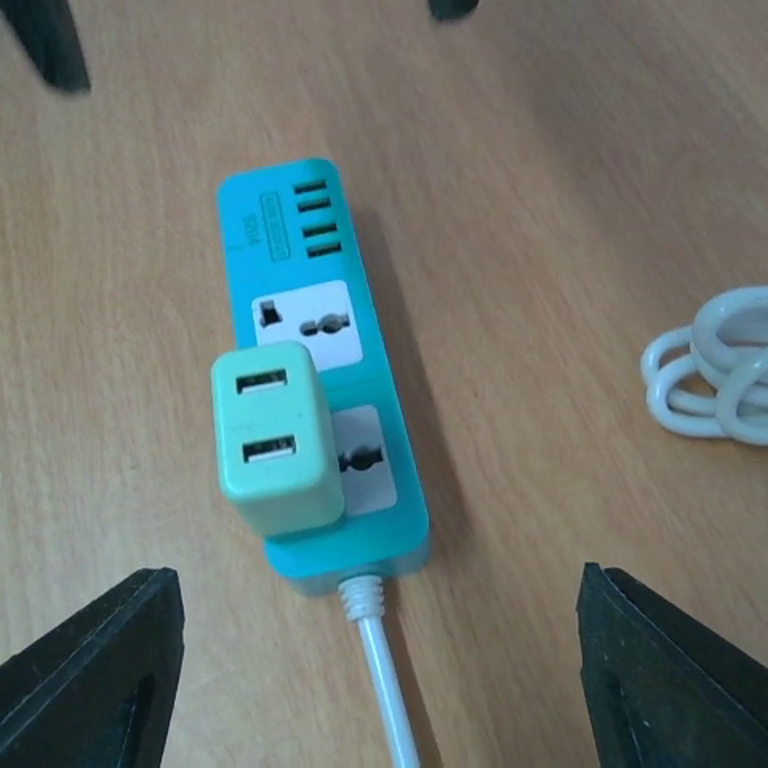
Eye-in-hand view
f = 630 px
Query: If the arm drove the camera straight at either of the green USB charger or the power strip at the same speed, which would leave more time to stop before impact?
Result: the power strip
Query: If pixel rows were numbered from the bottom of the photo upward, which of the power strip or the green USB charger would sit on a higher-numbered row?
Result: the power strip
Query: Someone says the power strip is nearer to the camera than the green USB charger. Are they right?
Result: no
